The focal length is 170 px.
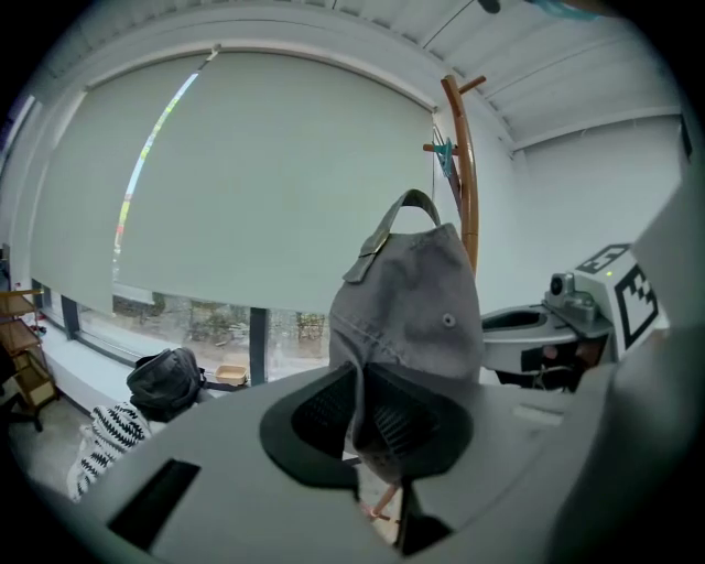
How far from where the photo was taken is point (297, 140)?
66.4 cm

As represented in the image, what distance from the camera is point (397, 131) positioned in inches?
33.24

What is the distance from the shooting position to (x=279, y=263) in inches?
27.75

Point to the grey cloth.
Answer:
(410, 321)

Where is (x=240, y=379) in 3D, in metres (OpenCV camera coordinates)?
(-0.612, 0.538, 0.702)

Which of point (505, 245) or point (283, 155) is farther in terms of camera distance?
point (505, 245)

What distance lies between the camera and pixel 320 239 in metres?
0.760

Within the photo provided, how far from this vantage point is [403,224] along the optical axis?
2.941 ft

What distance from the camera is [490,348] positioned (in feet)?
0.346

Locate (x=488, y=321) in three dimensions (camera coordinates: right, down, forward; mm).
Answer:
(147, 47, 152)

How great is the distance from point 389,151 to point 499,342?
1.101 m

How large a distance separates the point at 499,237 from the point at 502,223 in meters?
0.157

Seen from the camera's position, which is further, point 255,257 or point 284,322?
point 284,322

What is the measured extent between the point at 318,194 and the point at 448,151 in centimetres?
67.0

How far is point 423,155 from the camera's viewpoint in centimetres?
93.1

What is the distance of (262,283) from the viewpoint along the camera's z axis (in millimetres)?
686

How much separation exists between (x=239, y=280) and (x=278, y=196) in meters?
0.414
